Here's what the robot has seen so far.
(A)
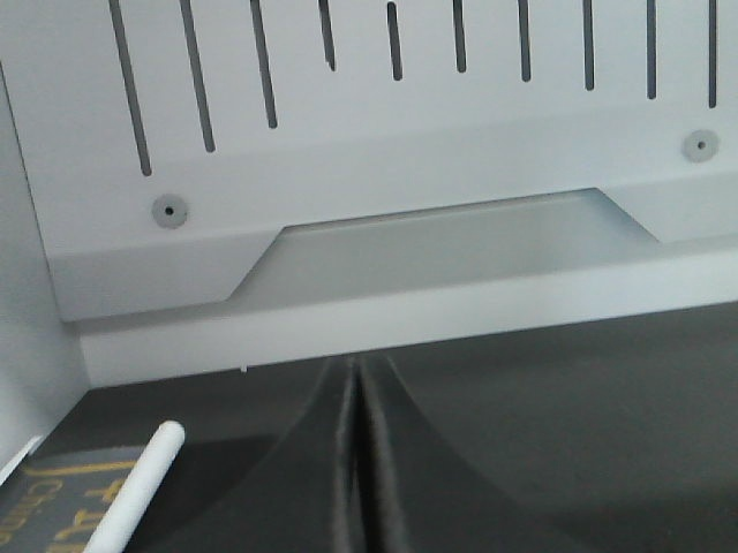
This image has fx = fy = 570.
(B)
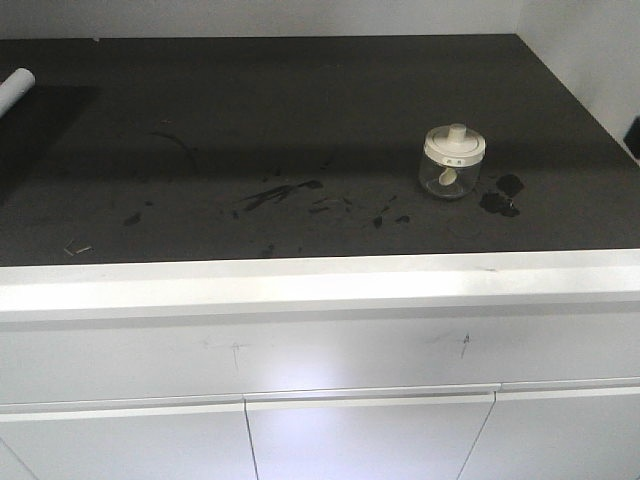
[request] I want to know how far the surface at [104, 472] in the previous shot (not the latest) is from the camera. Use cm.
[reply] 68.4 centimeters.
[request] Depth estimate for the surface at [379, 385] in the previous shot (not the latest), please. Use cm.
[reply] 10.1 centimeters.
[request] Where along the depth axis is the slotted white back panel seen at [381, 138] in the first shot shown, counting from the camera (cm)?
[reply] 87.2 centimeters.
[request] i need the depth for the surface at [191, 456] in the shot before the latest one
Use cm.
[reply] 71.1 centimeters.
